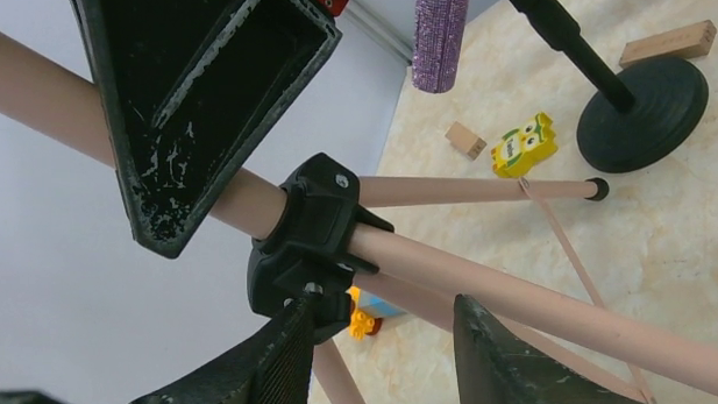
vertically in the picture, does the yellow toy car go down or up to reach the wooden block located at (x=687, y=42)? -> Up
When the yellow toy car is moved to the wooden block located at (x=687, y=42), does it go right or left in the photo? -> Right
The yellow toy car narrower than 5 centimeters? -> No
